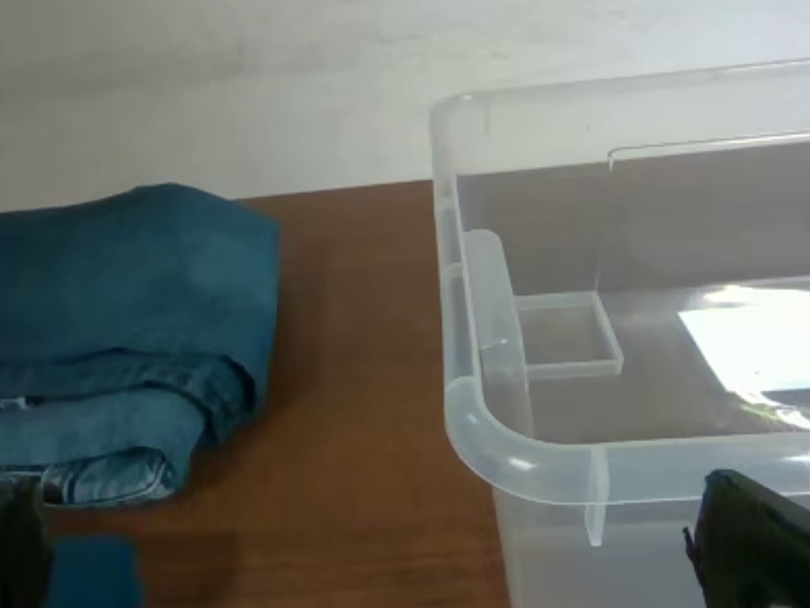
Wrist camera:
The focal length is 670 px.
The teal garment at pixel <56, 360>, relative to the gripper: left side or right side? Left.
Left or right of the claw is the container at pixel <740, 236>? Right.
How far should I advance the hand so its fingertips are level with the container? 29.7 cm.
Along the gripper's pointing direction, how far is the fingertip plane from the teal garment at pixel <56, 360>? 22.8 cm.
